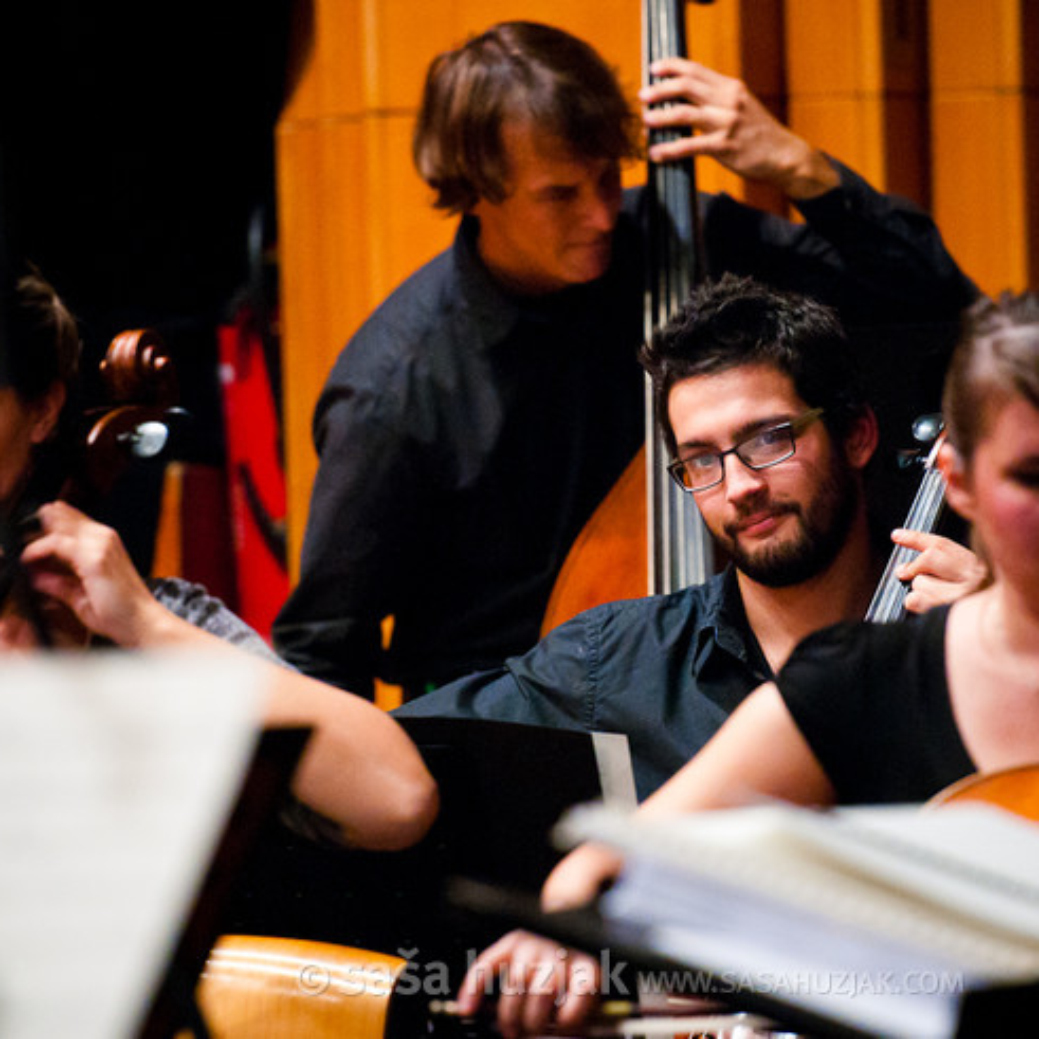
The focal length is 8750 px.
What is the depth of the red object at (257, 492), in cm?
886.4
